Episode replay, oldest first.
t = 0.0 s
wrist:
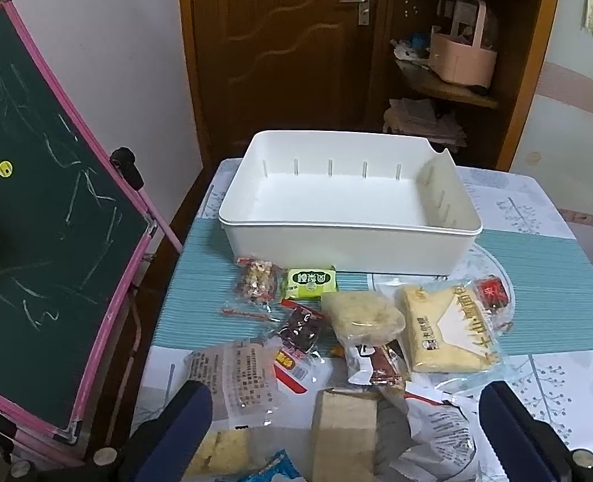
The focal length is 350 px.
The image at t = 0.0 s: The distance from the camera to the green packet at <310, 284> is 0.402 m.
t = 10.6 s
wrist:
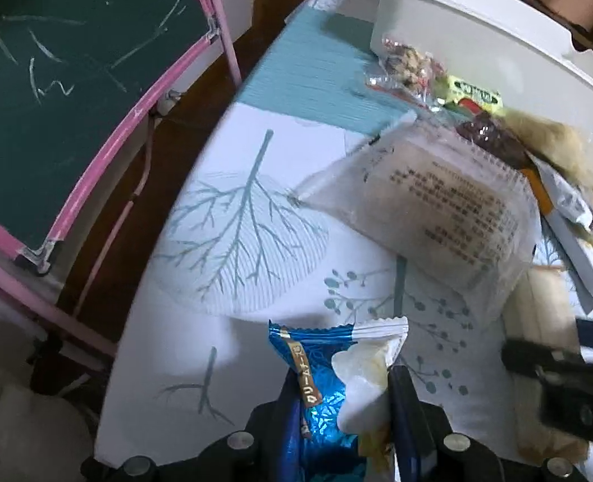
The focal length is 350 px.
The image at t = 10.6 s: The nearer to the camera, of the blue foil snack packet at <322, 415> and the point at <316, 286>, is the blue foil snack packet at <322, 415>.
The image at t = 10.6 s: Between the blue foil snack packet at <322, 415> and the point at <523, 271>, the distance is 0.139 m.
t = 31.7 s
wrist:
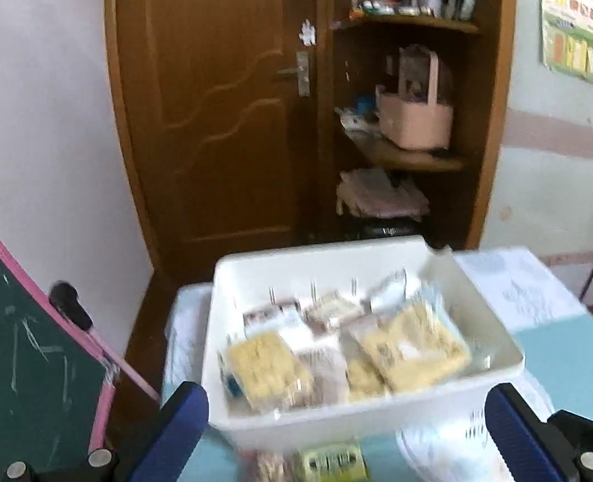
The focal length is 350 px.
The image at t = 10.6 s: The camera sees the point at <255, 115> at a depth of 0.229 m.
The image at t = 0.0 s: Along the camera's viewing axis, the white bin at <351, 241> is 0.388 m out.
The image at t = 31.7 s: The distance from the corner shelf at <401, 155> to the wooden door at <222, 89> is 0.777 m.
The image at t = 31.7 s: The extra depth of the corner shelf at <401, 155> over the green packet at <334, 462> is 0.688 m.
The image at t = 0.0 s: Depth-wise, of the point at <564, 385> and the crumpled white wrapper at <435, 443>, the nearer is the crumpled white wrapper at <435, 443>.
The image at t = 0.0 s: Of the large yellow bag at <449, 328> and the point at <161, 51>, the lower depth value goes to the large yellow bag at <449, 328>.
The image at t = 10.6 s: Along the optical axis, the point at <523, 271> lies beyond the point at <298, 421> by 0.071 m.
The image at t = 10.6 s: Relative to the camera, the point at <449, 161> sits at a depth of 0.167 m.
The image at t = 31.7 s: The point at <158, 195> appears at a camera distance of 1.480 m.
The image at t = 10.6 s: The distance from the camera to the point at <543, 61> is 0.220 m.
